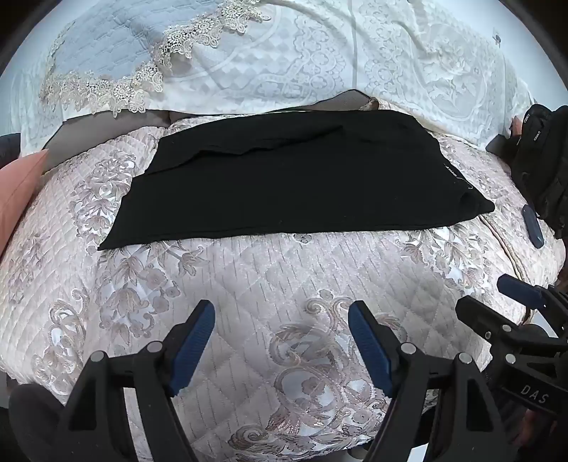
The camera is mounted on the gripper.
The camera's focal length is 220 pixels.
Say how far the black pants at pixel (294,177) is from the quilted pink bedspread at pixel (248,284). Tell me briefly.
Just about 150 millimetres.
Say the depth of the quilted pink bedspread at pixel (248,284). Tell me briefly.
Around 180 millimetres.
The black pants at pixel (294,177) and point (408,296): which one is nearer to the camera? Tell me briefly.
Point (408,296) is closer to the camera.
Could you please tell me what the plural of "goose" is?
Geese
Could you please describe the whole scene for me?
A black piece of clothing lies spread out on a seat with a pale, quilted floral cover, and white lace-trimmed fabric is draped over the back. A pinkish cushion is at the left edge, while a black item and a small dark blue object are on the right. Black robotic gripper parts reach in from the bottom and the right.
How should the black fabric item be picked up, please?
Grip a fold of the cloth gently and lift it slowly, taking care not to catch the cover beneath.
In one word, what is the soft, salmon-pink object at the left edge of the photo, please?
Cushion
